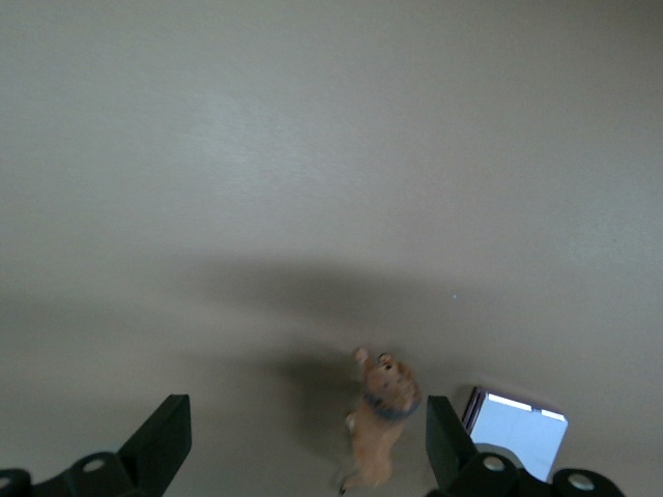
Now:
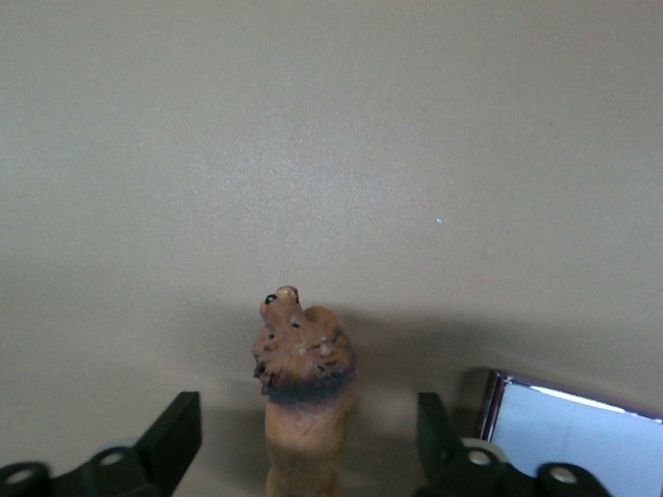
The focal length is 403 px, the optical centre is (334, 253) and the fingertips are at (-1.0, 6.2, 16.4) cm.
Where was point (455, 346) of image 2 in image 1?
[454, 371]
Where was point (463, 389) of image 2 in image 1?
[456, 397]
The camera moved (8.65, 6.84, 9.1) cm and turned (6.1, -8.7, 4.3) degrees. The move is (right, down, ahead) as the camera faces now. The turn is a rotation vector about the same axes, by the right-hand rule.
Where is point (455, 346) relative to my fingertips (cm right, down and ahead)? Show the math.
Same point in image 1: (454, 371)
Lens distortion: small
With the camera's turn undone = (454, 371) rotated by (-6.1, 8.7, -4.3) degrees = (542, 416)
Shift in x = 542 − 455 = 87 px
Pixels from centre = 542 − 334 = 208 px
Depth = (focal length × move right − pixels from centre × move ahead) / shift = (403 × 8.65 − 208 × 9.1) / 87 = (3485.95 − 1892.8) / 87 = 1593.15 / 87 = 18.3 cm
Right of the camera = (x − centre x) × depth / focal length = (455 − 334) × 18.3 / 403 = 5.5 cm
Down from the camera = (y − centre y) × depth / focal length = (346 − 253) × 18.3 / 403 = 4.2 cm
From the fingertips = (right, down, depth) − fingertips = (5.5, 4.2, 18.3) − (-1.0, 6.2, 16.4) = (6.5, -2.0, 1.9) cm
Would closing now pinch that exact spot? no
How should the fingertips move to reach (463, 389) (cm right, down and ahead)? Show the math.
Same point in image 1: (456, 397)
Lens distortion: small
With the camera's turn undone = (456, 397) rotated by (-6.1, 8.7, -4.3) degrees = (548, 446)
Shift in x = 548 − 463 = 85 px
Pixels from centre = 548 − 334 = 214 px
Depth = (focal length × move right − pixels from centre × move ahead) / shift = (403 × 8.65 − 214 × 9.1) / 85 = (3485.95 − 1947.4) / 85 = 1538.55 / 85 = 18.1 cm
Right of the camera = (x − centre x) × depth / focal length = (463 − 334) × 18.1 / 403 = 5.8 cm
Down from the camera = (y − centre y) × depth / focal length = (389 − 253) × 18.1 / 403 = 6.1 cm
From the fingertips = (right, down, depth) − fingertips = (5.8, 6.1, 18.1) − (-1.0, 6.2, 16.4) = (6.8, -0.1, 1.7) cm
Would closing now pinch that exact spot? no
